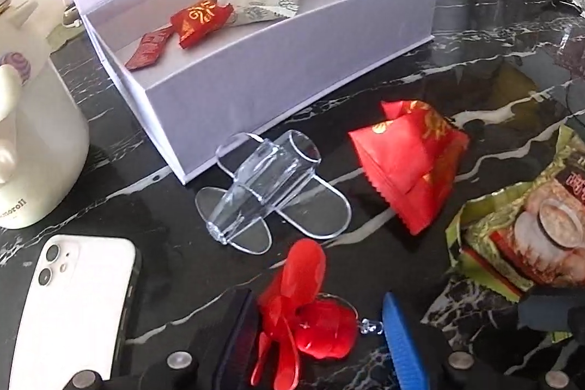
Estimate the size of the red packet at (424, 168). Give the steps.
Real size: about 4.5 cm
Edge pixels: (381, 122), (450, 196)
Size in pixels = sqrt((450 - 381)^2 + (196 - 122)^2) = 101 px
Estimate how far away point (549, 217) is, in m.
0.090
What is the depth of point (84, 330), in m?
0.115
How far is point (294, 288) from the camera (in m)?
0.108
